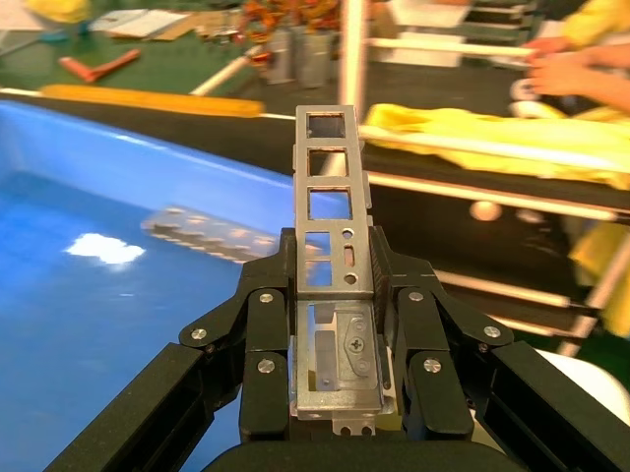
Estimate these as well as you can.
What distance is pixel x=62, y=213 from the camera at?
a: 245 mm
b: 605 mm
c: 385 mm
c: 385 mm
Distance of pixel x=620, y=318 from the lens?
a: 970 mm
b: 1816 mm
a: 970 mm
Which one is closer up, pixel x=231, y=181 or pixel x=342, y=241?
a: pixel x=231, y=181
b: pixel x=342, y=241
b: pixel x=342, y=241
